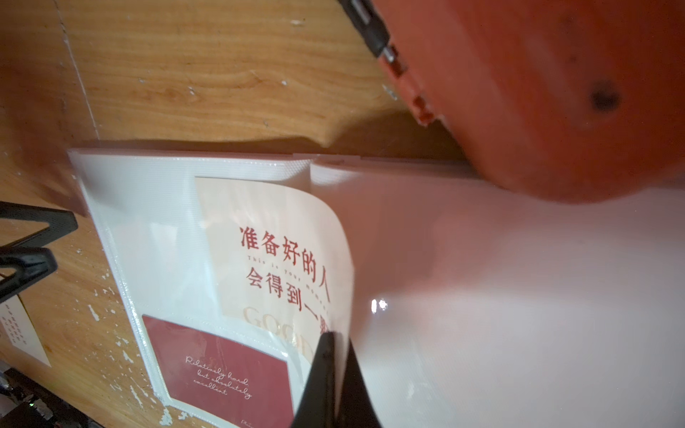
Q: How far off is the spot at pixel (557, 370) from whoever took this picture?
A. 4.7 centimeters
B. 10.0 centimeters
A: B.
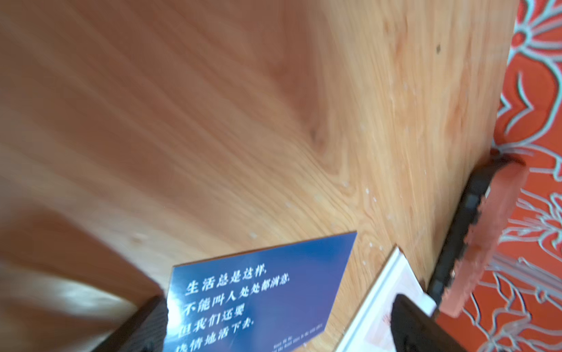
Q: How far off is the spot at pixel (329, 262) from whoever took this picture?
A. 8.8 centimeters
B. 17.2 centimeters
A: B.
